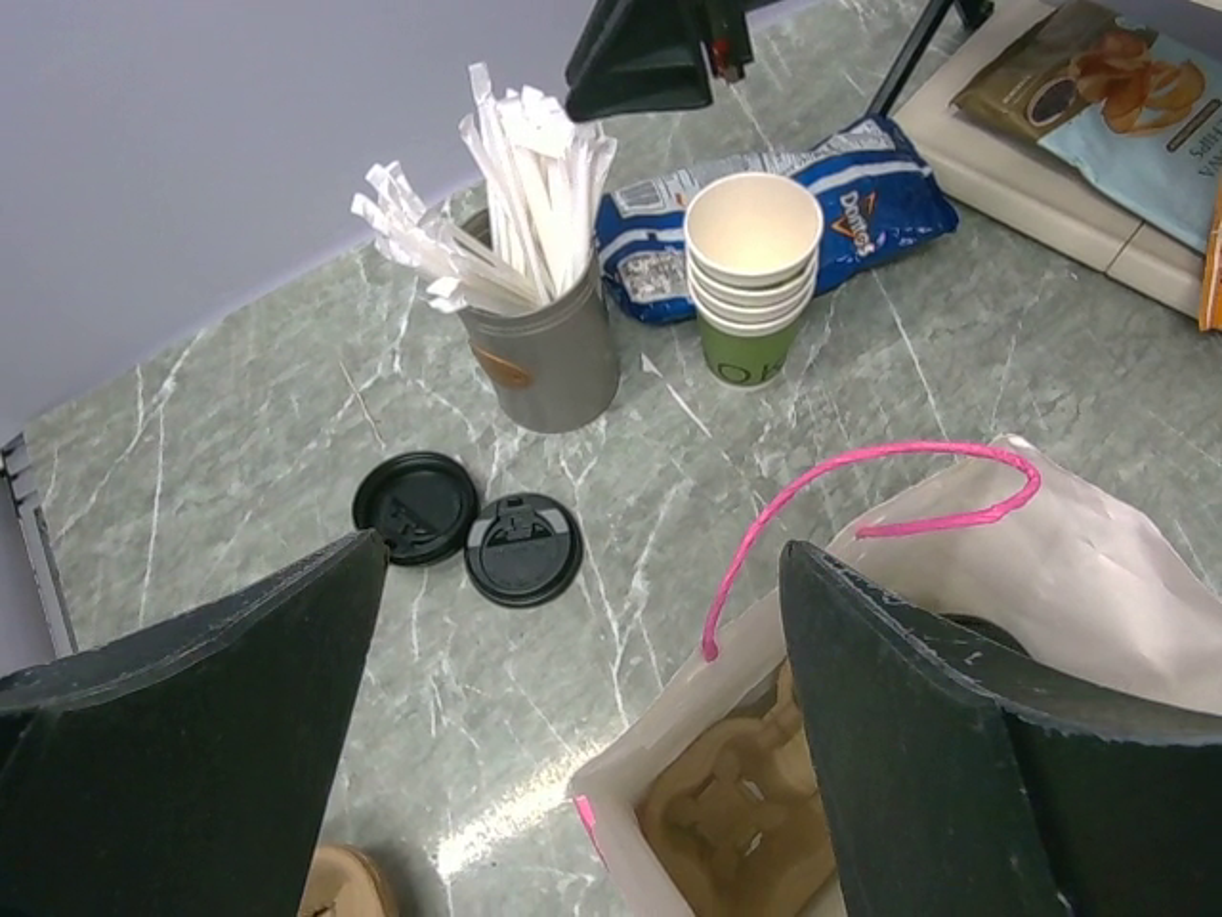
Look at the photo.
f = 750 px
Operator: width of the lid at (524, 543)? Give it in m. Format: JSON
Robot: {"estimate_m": 0.09}
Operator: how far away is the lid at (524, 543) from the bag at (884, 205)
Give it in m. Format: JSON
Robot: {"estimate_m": 0.39}
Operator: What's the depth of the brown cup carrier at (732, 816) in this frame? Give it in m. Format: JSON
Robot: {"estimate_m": 0.45}
